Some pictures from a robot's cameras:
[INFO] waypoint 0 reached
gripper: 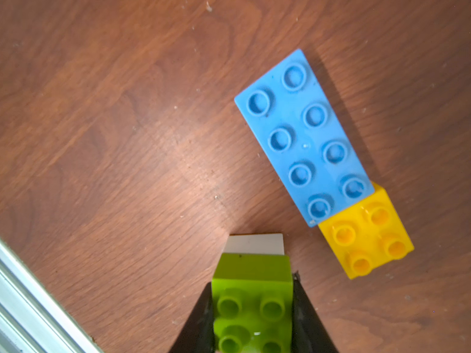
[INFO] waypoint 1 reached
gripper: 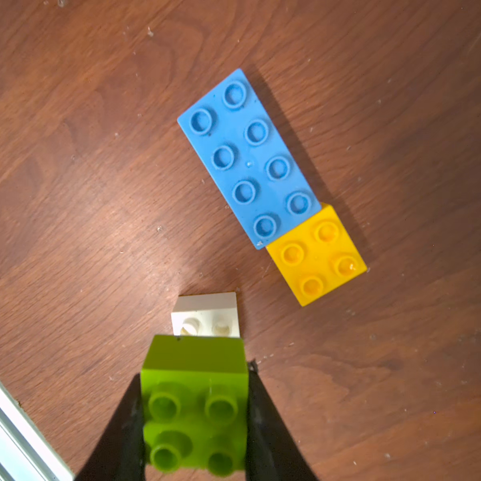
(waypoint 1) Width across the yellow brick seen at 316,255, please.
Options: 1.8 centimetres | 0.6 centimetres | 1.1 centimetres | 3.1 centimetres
3.1 centimetres
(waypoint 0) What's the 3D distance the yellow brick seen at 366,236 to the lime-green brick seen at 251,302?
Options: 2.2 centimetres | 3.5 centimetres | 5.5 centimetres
5.5 centimetres
